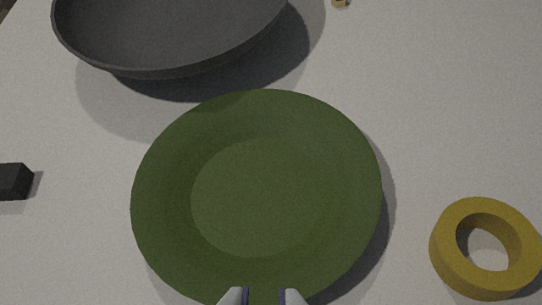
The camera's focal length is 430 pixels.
> For this photo, is the point at (313, 53) or the plate seen at (256, 196) closer to the camera?
The plate seen at (256, 196).
> The bowl seen at (161, 33) is how far from the plate seen at (256, 196)? Use cm.
18.2cm.
> From the point at (339, 257), how far is the point at (89, 224)? Use cm.
15.6cm.
> how much farther is the bowl seen at (161, 33) compared to the point at (89, 224)
Use cm.
9.4cm.
> distance from camera to the point at (339, 257)? Use cm.
22.5cm.
> I'd like the distance from the camera to the point at (43, 120). Use cm.
32.2cm.
